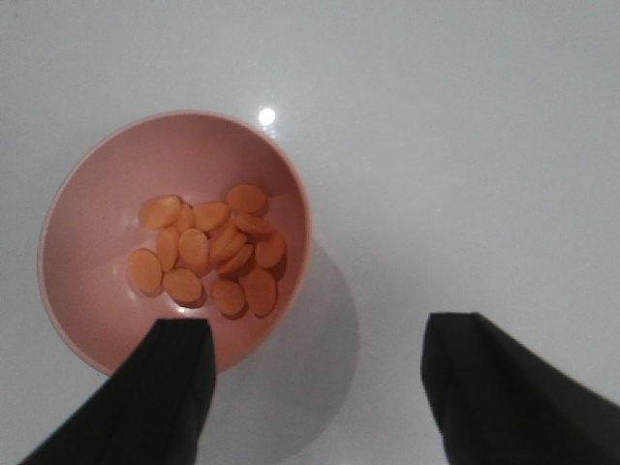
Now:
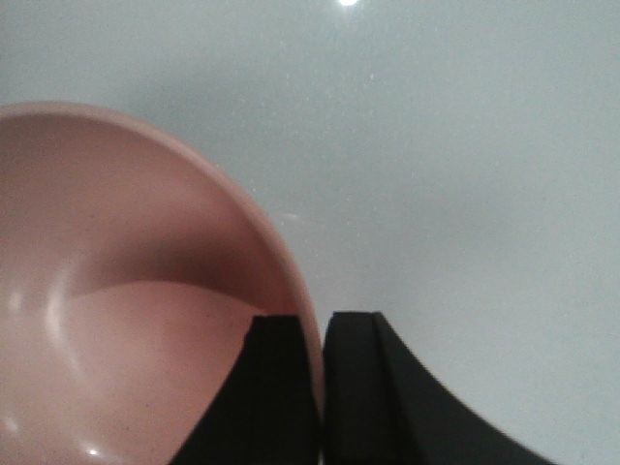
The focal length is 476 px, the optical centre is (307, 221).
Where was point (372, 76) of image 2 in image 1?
[255, 50]
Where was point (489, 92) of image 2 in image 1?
[337, 38]
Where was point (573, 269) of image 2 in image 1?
[429, 127]
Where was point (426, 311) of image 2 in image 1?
[338, 186]
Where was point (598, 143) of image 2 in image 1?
[418, 47]
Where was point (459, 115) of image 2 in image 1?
[322, 57]
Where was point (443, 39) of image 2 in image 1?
[296, 16]
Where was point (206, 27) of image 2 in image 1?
[129, 55]
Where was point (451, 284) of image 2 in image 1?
[350, 163]
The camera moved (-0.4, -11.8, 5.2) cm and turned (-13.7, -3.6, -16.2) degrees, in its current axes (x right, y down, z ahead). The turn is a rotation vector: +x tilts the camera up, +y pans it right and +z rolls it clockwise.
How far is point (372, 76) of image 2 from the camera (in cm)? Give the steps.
In image 1: (255, 50)
Lens distortion: small
With the camera's turn undone = (255, 50) rotated by (13.7, 3.6, 16.2) degrees = (354, -96)
Shift in y = -96 - 76 = -172 px
Pixels from centre = -96 - 221 = -317 px
Depth = (focal length * move down - pixels from centre * move ahead) / shift = (476 * (-11.8) - (-317) * 5.2) / (-172) = (-5616.8 - (-1648.4)) / (-172) = -3968.4 / (-172) = 23.1 cm
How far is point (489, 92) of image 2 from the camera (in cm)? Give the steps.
In image 1: (337, 38)
Lens distortion: small
With the camera's turn undone = (337, 38) rotated by (13.7, 3.6, 16.2) degrees = (448, -87)
Shift in y = -87 - 92 = -179 px
Pixels from centre = -87 - 221 = -308 px
Depth = (focal length * move down - pixels from centre * move ahead) / shift = (476 * (-11.8) - (-308) * 5.2) / (-179) = (-5616.8 - (-1601.6)) / (-179) = -4015.2 / (-179) = 22.4 cm
